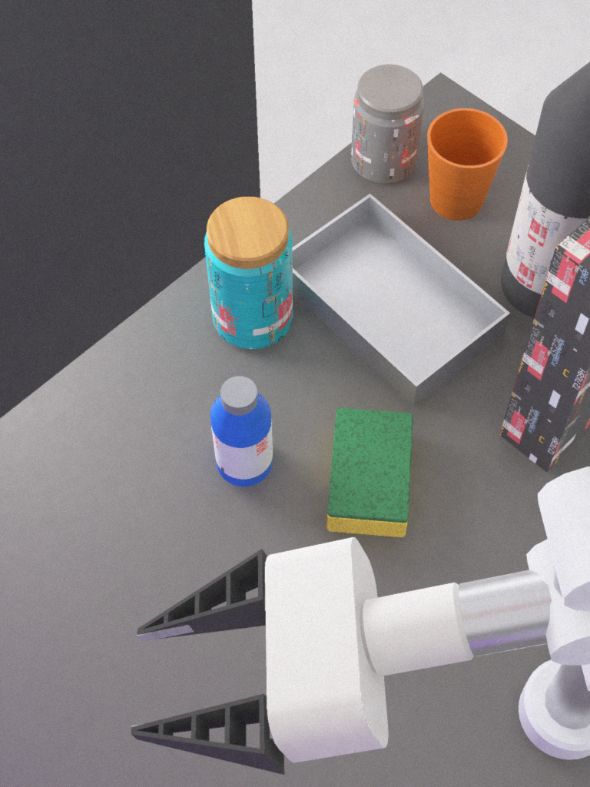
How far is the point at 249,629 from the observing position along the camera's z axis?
3.268ft

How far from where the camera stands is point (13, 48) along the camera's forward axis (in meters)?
1.272

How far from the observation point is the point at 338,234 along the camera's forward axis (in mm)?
1198

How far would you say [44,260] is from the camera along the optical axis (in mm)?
1549

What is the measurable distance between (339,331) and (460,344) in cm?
11.6

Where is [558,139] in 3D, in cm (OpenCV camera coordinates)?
(21.4, -20.6, 96.3)

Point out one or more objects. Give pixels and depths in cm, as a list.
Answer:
- jar (250, 272): 103.2 cm
- cup (466, 147): 120.7 cm

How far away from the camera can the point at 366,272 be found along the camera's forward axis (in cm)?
118.2

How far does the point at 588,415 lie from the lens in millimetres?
1047

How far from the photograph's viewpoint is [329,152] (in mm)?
2197

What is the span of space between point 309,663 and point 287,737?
0.141 feet

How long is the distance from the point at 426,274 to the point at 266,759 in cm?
61.2

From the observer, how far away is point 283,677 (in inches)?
27.12

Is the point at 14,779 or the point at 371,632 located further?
the point at 14,779

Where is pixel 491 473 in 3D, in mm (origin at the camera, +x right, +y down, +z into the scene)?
(177, 72, 1070)

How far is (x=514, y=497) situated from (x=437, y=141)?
1.219 feet

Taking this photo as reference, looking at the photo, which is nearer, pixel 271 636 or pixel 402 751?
pixel 271 636

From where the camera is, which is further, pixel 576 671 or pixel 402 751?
pixel 402 751
